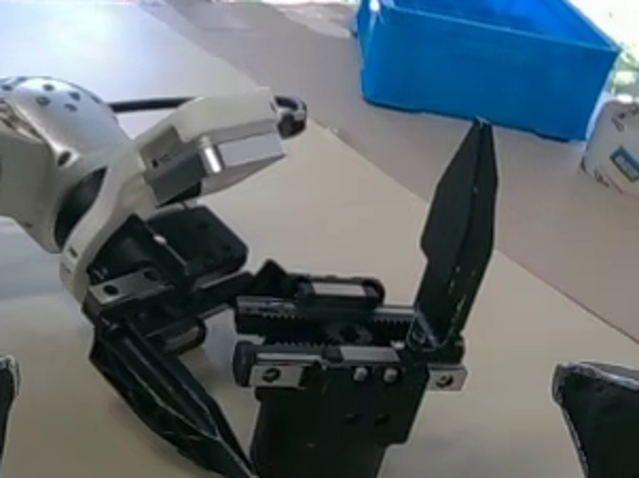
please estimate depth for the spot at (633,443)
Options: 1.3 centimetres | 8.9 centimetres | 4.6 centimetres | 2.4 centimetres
8.9 centimetres
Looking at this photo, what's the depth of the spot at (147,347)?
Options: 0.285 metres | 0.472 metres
0.285 metres
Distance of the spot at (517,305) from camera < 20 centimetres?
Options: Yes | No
No
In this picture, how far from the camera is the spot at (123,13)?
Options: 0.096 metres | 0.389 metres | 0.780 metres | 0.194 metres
0.780 metres
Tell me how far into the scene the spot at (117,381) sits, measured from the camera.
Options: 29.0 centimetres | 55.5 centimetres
29.0 centimetres
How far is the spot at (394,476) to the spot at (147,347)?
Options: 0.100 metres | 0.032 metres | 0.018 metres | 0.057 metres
0.100 metres
